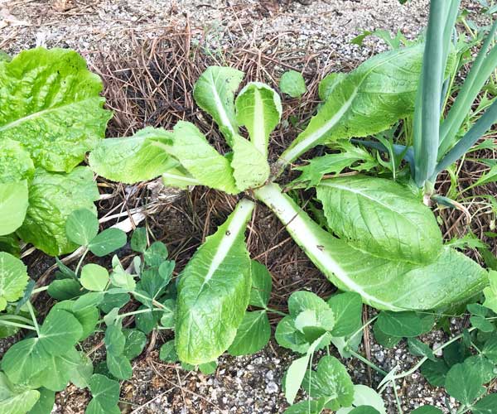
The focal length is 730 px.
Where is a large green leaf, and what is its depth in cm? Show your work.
Location: (376, 269)
Endpoints: (255, 193), (469, 297)
Span in pixels = √((469 - 255)² + (297 - 193)²) = 238 px
Real span ≈ 21.9 cm
Depth = focal length × real span / span in pixels = 730 × 21.9 / 238 = 67.2 cm
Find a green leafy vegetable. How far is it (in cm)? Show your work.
Location: (214, 291)
Endpoints: (193, 363), (241, 201)
Span in pixels = √((241 - 193)² + (363 - 201)²) = 169 px
Real span ≈ 14.8 cm
Depth = focal length × real span / span in pixels = 730 × 14.8 / 169 = 63.9 cm
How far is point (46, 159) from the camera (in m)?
0.737
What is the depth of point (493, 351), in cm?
63.8
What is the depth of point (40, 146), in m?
0.742
